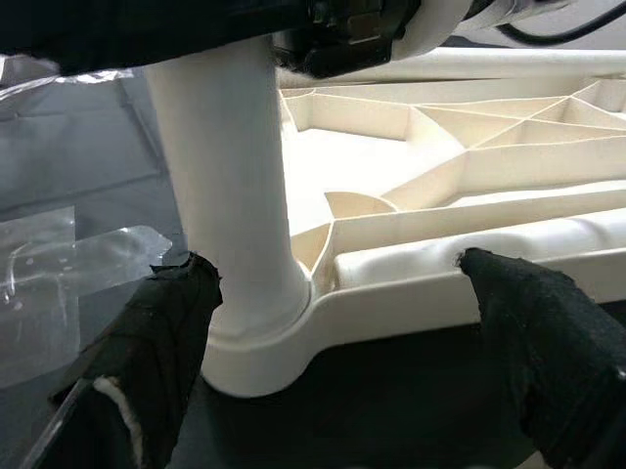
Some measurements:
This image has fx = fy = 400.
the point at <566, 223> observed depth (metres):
0.176
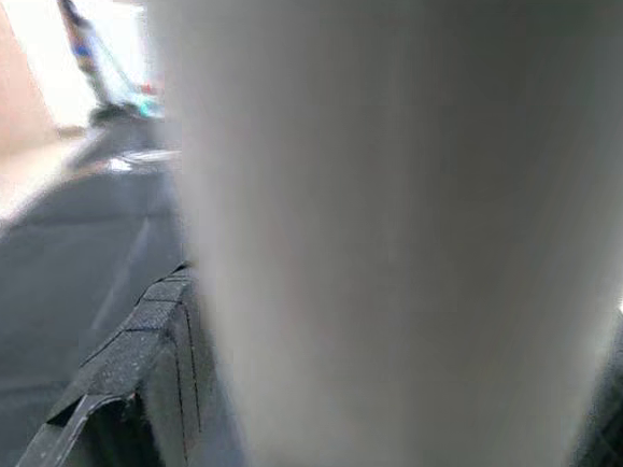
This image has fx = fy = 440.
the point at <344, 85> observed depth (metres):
0.040
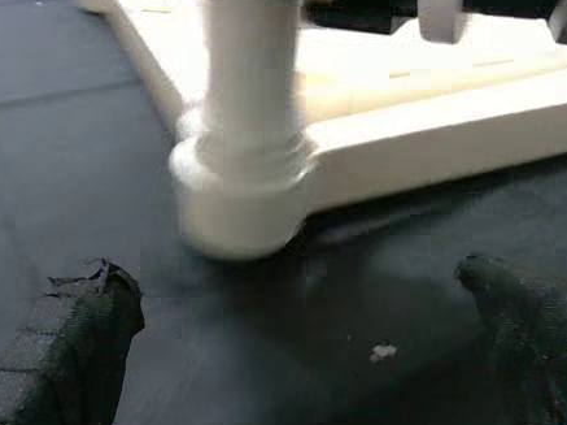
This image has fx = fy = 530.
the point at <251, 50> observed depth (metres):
0.165
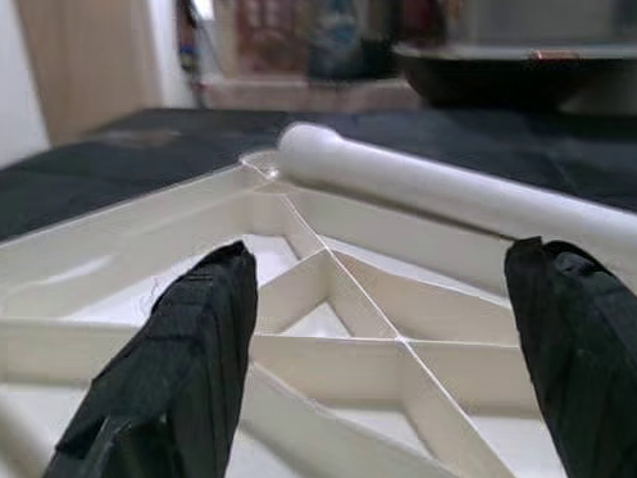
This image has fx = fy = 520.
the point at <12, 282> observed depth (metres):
0.305
